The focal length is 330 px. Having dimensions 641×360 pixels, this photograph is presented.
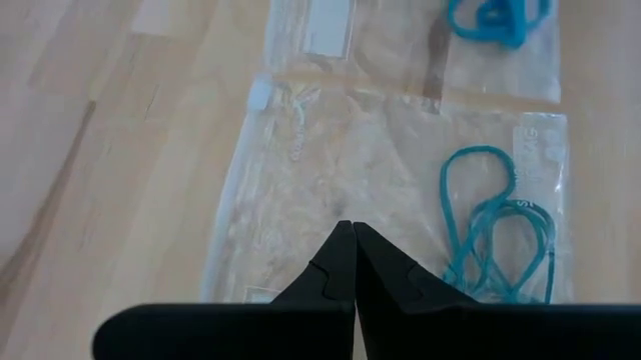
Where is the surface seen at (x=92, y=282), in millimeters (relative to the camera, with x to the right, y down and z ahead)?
(-101, 44, 141)

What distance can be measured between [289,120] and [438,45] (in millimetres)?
90

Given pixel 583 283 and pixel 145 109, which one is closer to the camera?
pixel 583 283

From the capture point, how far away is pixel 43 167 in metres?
0.158

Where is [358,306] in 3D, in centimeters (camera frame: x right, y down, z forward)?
(1.0, 3.4, 8.9)

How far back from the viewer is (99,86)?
17.1 cm

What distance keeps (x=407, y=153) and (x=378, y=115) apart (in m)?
0.024

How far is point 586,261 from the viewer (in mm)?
139

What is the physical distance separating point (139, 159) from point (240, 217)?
0.060 m

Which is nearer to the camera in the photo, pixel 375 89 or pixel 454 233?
pixel 454 233

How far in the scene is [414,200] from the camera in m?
0.148

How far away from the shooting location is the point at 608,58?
16.9 cm

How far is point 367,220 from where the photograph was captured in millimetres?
146

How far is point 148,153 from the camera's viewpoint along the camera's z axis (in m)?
0.159

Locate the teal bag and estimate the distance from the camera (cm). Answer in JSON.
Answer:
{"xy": [331, 190], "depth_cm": 15.0}

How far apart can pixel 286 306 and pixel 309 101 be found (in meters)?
0.141

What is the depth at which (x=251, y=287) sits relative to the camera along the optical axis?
0.456 feet

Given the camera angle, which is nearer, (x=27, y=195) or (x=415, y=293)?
(x=415, y=293)
